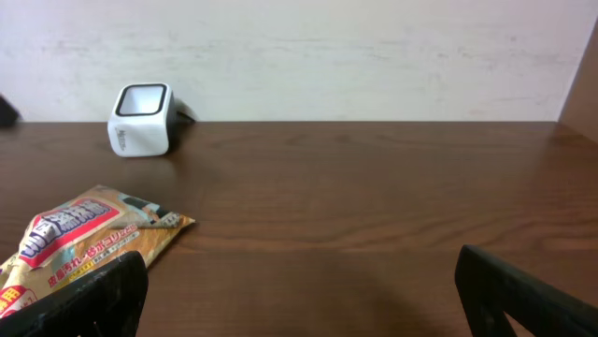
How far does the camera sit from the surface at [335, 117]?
It's about 23.9 inches away.

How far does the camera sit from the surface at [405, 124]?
It's about 23.0 inches away.

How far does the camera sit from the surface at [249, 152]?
It's about 19.5 inches away.

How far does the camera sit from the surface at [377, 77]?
It's about 22.4 inches away.

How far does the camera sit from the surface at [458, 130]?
It's about 22.0 inches away.

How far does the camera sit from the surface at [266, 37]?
It's about 20.9 inches away.

